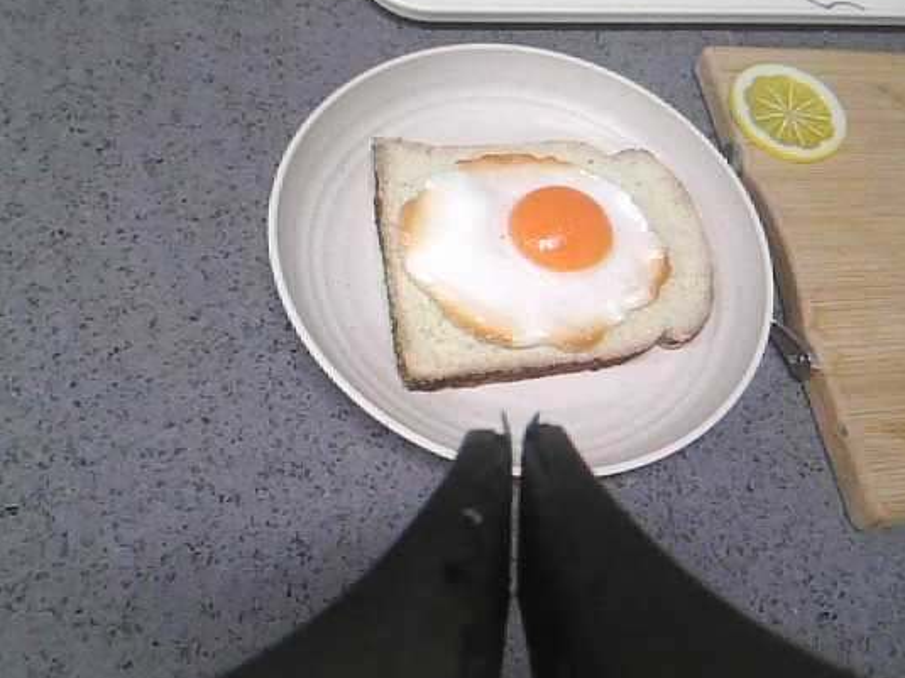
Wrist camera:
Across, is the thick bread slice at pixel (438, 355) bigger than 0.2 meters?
no
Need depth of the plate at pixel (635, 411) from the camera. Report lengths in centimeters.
~31.5 centimeters
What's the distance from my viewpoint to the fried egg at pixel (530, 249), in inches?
~12.6 inches
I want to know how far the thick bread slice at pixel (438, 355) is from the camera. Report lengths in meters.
~0.299 meters
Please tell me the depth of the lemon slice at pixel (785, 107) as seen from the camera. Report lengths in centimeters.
~40.6 centimeters
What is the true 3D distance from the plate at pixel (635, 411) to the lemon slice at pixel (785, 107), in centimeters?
~18.5 centimeters
